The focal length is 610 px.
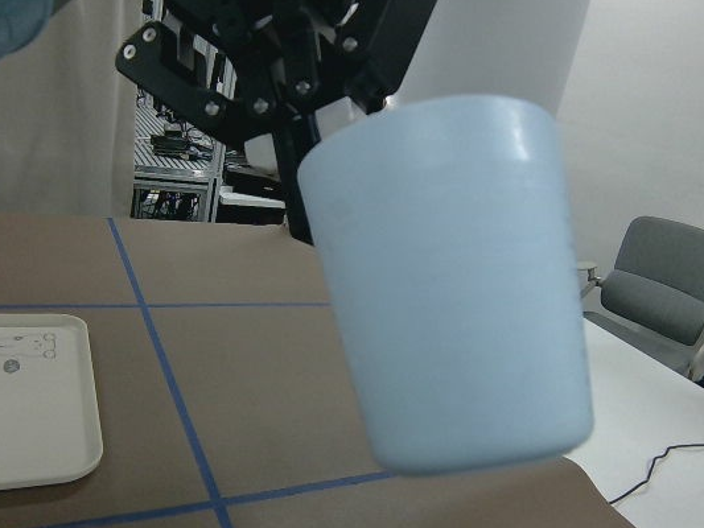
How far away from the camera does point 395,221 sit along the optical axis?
180 mm

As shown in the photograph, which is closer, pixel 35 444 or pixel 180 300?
pixel 35 444

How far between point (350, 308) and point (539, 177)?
0.232ft

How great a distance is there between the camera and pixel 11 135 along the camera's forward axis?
1.545m

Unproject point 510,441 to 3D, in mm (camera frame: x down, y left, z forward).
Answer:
(51, -45, 175)

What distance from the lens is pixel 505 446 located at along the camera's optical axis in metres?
0.175

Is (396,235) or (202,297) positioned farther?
(202,297)

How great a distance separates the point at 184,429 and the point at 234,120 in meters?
0.456

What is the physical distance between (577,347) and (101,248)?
3.207 ft

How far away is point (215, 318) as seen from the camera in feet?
2.868

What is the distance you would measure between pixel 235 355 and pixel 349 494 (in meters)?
0.270

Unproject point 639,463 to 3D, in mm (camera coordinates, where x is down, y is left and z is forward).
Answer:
(307, -441, 938)

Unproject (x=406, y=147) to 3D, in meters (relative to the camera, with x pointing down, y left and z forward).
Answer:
(-0.034, -0.016, 0.178)

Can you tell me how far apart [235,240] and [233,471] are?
2.267ft

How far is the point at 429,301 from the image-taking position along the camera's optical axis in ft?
0.585

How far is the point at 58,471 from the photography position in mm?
530

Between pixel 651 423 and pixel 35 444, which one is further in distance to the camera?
pixel 651 423

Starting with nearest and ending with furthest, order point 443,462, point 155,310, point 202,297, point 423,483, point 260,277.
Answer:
point 443,462
point 423,483
point 155,310
point 202,297
point 260,277

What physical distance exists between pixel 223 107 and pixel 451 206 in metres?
0.118

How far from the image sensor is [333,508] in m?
0.558

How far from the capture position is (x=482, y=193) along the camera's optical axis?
0.177 meters

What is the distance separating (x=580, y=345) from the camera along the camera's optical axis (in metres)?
0.192

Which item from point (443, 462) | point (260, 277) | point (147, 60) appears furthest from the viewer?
point (260, 277)
